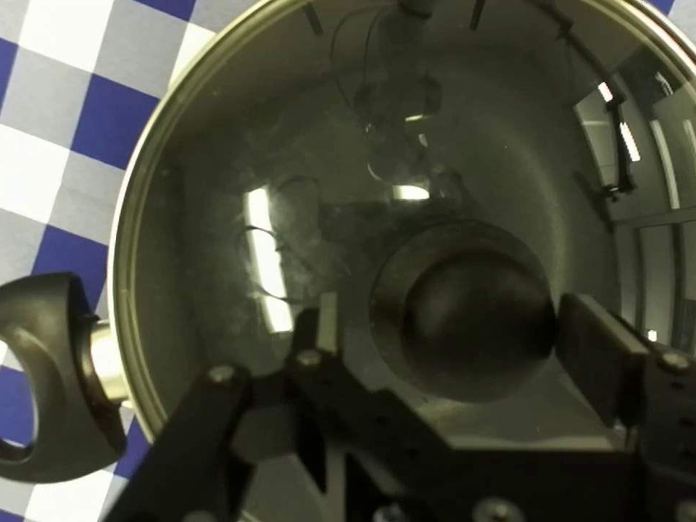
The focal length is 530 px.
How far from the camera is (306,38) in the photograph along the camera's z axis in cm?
20.7

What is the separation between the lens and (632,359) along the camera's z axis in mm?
127

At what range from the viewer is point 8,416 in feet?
1.03

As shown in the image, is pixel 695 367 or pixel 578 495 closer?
pixel 578 495

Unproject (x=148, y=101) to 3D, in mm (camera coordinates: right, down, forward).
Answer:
(-108, -87, 291)

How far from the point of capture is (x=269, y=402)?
11.4cm

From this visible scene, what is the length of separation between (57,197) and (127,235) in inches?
5.29

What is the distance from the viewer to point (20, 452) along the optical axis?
0.681ft

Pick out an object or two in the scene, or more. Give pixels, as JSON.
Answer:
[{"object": "dark glass lid", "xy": [322, 146]}]

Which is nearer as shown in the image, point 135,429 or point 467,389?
point 467,389

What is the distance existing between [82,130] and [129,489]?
0.26 metres

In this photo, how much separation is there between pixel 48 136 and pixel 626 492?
313 millimetres

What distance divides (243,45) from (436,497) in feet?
0.54

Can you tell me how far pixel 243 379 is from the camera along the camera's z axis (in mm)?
112

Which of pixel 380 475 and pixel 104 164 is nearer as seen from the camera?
pixel 380 475

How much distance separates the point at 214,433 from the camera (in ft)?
0.32

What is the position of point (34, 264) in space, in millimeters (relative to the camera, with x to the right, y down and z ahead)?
(-177, 2, 302)

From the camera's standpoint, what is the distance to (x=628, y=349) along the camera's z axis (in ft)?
0.42
